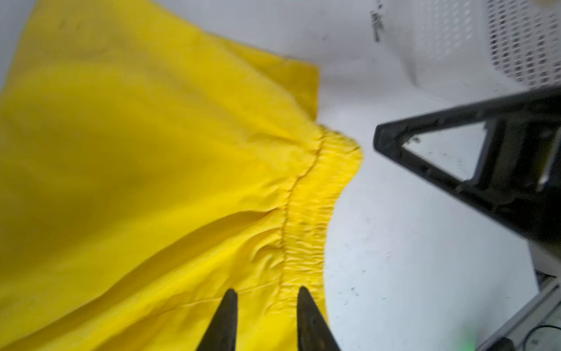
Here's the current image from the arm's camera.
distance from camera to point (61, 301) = 0.142m.
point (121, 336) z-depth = 0.155m.
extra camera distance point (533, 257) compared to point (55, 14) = 0.336m.
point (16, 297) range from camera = 0.133m.
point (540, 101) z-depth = 0.108m.
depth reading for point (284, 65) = 0.270m.
